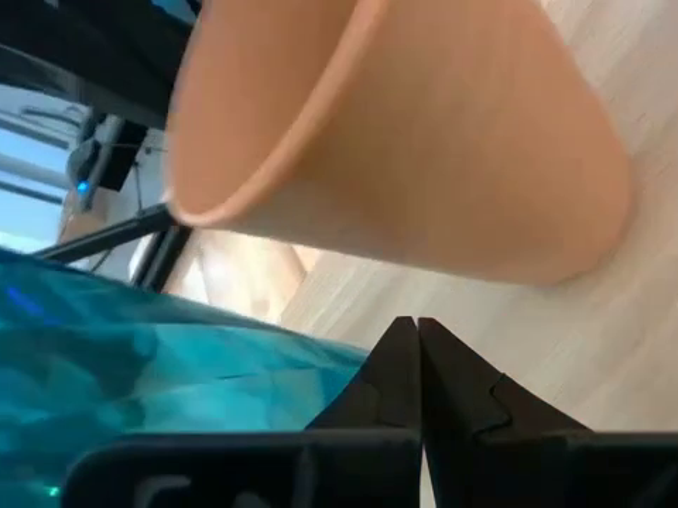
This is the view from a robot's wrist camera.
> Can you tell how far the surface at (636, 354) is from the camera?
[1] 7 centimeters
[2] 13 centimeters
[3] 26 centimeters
[2] 13 centimeters
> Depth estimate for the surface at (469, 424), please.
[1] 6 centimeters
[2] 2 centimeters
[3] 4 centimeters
[1] 6 centimeters
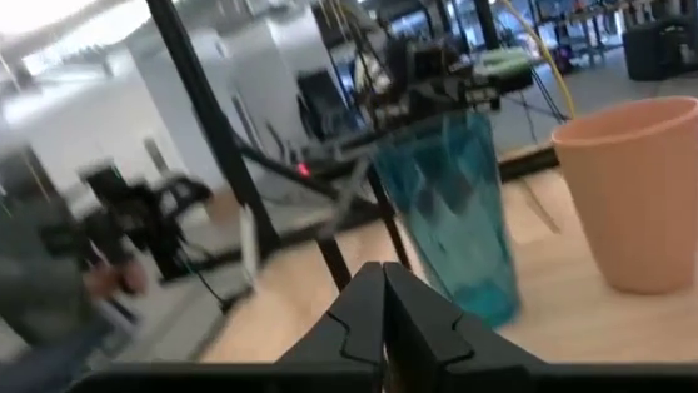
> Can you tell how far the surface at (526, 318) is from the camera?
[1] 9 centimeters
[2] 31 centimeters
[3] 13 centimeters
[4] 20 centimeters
[2] 31 centimeters
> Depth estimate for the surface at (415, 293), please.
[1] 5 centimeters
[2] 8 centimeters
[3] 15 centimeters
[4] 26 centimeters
[2] 8 centimeters
